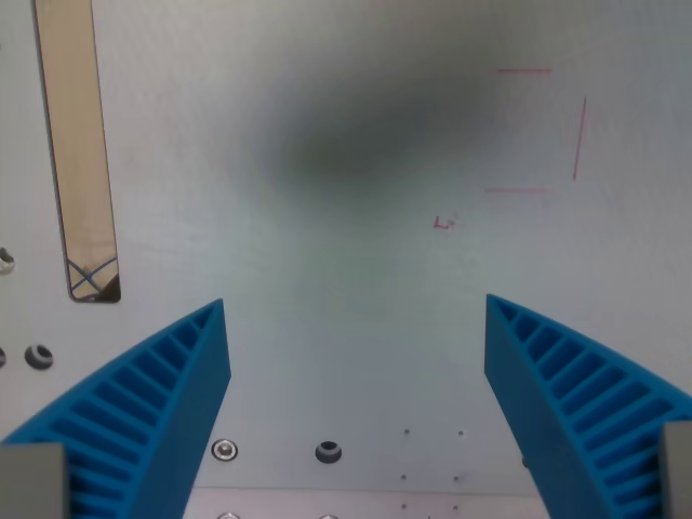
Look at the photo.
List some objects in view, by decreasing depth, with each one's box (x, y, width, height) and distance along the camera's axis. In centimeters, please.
1. metal screw: [211, 439, 27, 23], 44.4 cm
2. metal screw: [0, 248, 15, 27], 39.7 cm

